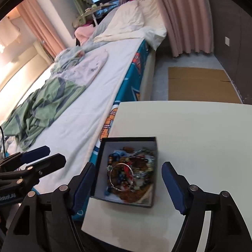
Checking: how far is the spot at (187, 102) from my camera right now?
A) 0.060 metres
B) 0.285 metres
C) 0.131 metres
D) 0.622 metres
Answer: B
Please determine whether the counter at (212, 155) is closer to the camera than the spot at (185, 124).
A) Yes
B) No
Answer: A
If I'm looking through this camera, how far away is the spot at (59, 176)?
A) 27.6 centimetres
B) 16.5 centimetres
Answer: A
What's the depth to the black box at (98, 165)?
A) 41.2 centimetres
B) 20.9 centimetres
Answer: B
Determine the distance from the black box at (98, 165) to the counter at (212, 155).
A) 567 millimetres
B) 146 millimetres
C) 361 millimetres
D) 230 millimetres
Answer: D
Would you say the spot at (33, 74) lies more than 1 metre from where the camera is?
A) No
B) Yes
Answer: B
